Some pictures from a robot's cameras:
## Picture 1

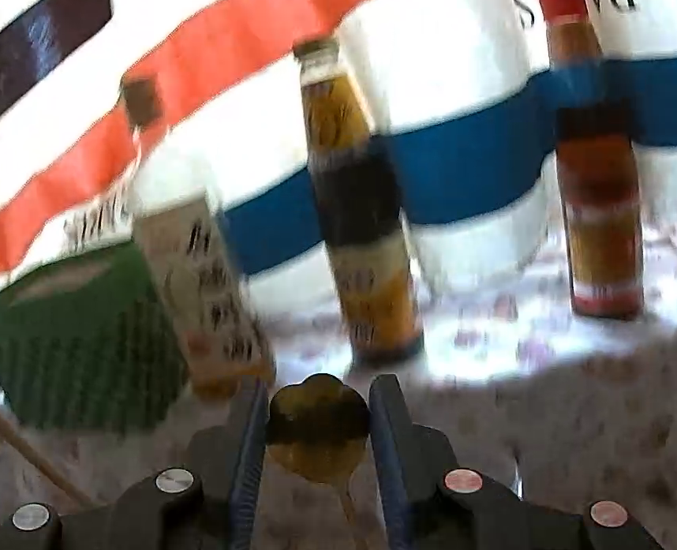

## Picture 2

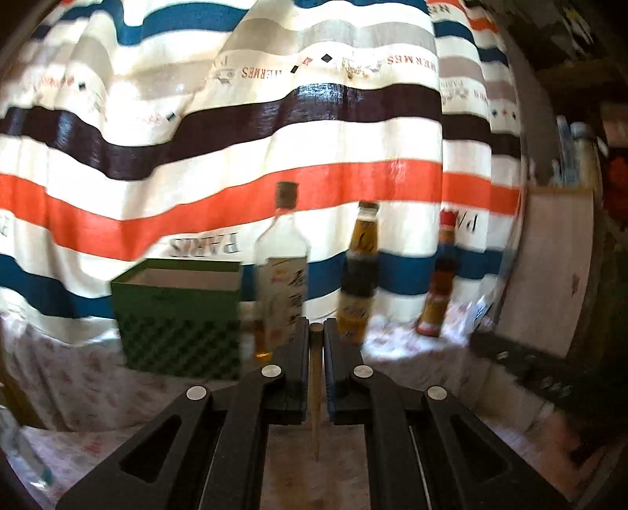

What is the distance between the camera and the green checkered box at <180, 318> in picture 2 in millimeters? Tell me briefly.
Maybe 245 millimetres.
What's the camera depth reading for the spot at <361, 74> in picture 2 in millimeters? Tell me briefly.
The depth is 301 millimetres.
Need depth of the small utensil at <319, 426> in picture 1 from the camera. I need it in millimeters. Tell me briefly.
Close to 119 millimetres.
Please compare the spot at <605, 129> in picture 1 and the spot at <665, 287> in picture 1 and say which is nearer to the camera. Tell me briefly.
The spot at <605, 129> in picture 1 is closer to the camera.
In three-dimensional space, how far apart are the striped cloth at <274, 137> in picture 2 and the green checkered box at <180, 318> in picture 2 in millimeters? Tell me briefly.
About 272 millimetres.
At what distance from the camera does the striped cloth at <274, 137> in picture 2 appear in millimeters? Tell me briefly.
Maybe 311 millimetres.
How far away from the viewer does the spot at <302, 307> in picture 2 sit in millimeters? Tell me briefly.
About 333 millimetres.
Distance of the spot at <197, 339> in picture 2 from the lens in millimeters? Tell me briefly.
It's about 255 millimetres away.
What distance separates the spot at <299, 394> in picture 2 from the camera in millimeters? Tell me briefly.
Approximately 72 millimetres.
